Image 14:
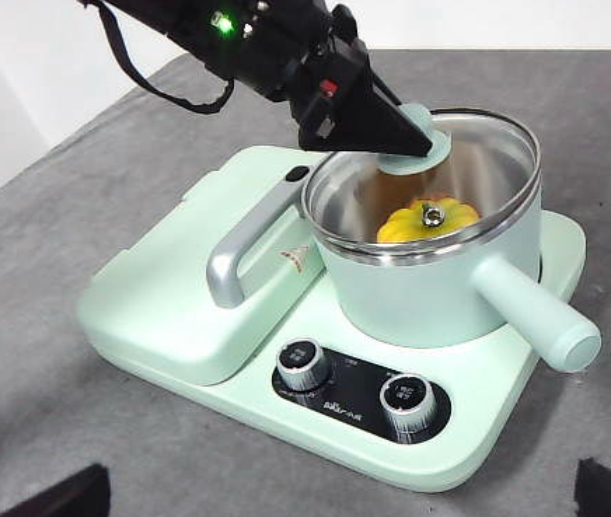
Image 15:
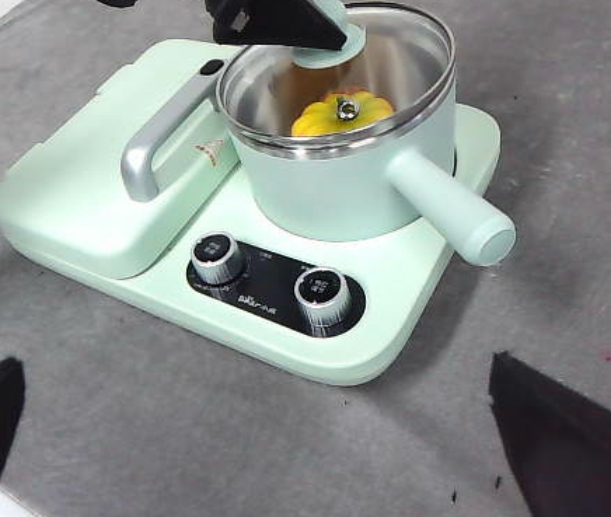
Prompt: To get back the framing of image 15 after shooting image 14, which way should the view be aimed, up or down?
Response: Down

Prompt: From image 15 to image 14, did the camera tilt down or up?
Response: Up

